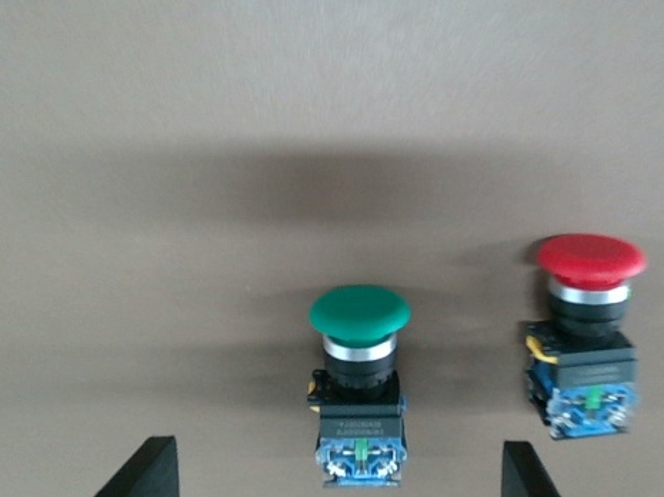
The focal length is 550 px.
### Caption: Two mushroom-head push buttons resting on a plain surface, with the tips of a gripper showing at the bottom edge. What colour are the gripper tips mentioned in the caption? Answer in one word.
Black

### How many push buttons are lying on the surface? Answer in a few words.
Two push buttons

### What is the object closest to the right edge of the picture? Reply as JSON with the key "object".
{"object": "red push button"}

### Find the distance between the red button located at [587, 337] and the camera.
20.5 cm

